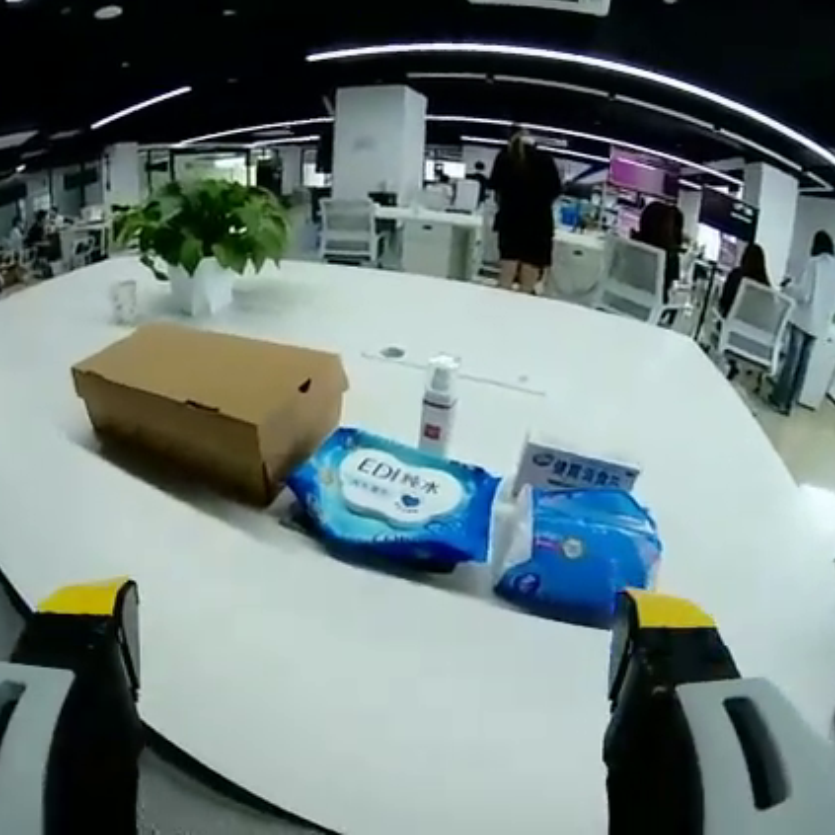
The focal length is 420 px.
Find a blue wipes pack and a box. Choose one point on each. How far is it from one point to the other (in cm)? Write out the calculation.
Blue wipes pack: pixel (381, 498), depth ≈ 33.7 cm
Box: pixel (231, 409), depth ≈ 33.8 cm
Gap in the image plane ≈ 14.6 cm
Depth gap = 33.8 − 33.7 = 0.1 cm
Distance = √(gap in the image plane² + depth gap²) = √(14.6² + 0.1²) = 14.6 cm
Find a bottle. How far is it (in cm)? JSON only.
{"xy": [443, 370], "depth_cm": 36.9}
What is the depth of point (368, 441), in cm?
40.3
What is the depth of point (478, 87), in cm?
470.5
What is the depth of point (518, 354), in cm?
71.1
